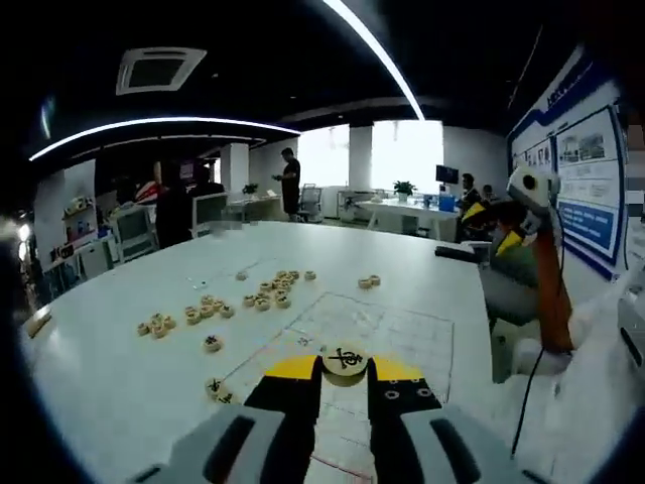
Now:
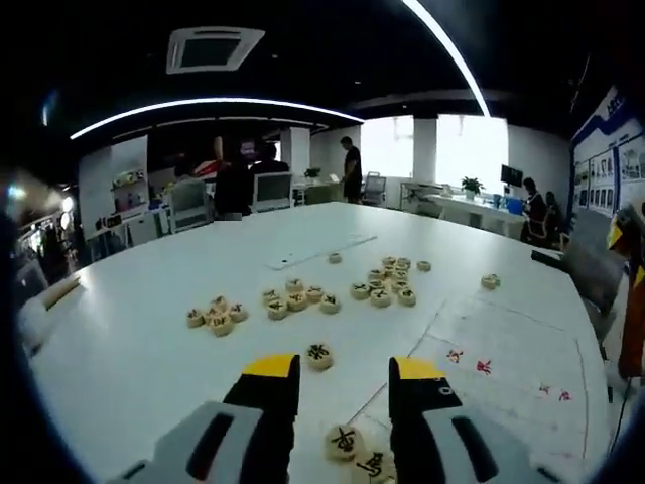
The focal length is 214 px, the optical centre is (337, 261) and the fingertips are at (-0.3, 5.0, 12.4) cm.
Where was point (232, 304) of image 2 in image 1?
[165, 316]
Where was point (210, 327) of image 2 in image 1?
[152, 334]
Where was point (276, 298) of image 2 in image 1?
[193, 310]
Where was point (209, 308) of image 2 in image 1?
[151, 321]
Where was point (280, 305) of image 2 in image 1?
[195, 314]
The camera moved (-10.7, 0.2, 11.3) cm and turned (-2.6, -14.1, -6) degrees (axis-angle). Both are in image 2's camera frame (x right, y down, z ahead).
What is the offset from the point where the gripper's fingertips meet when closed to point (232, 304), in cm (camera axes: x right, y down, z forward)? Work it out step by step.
In image 1: (165, 316)
Lens distortion: too large to triangulate
Depth by eye ≈ 27.4 cm
Right of the camera ≈ -15.0 cm
Down from the camera ≈ 6.0 cm
Offset = (right, down, depth) - fingertips = (-15.0, 6.0, 27.4) - (-0.3, 5.0, 12.4) = (-14.7, 1.0, 15.0) cm
Between the fingers? no
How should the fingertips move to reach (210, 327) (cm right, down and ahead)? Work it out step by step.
In image 1: (152, 334)
Lens distortion: too large to triangulate
Depth by eye ≈ 22.1 cm
Right of the camera ≈ -15.7 cm
Down from the camera ≈ 8.1 cm
Offset = (right, down, depth) - fingertips = (-15.7, 8.1, 22.1) - (-0.3, 5.0, 12.4) = (-15.4, 3.1, 9.7) cm
Between the fingers? no
